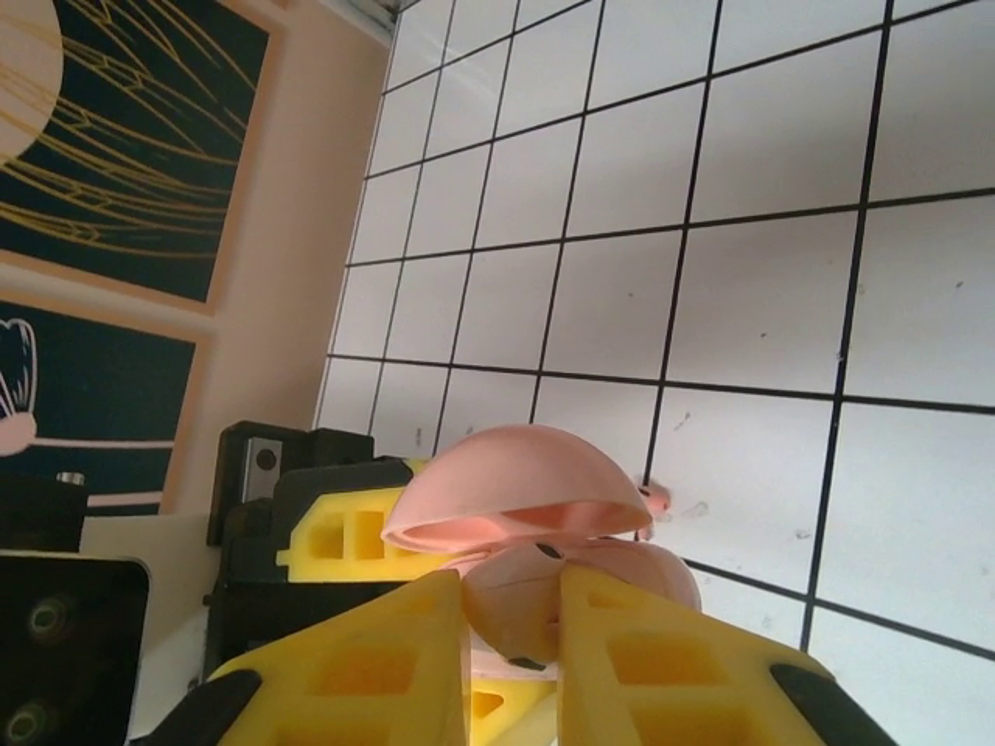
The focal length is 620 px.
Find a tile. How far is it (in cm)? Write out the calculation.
Location: (924, 319)
Endpoints: (921, 205), (921, 398)
Apparent size = 398 - 205 = 193 px
Real size ≈ 9.4 cm
Distance from the camera = focal length × real size / apparent size = 620 × 9.4 / 193 = 30.2 cm
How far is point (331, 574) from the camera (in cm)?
13.7
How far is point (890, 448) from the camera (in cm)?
28.5
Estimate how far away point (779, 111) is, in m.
0.354
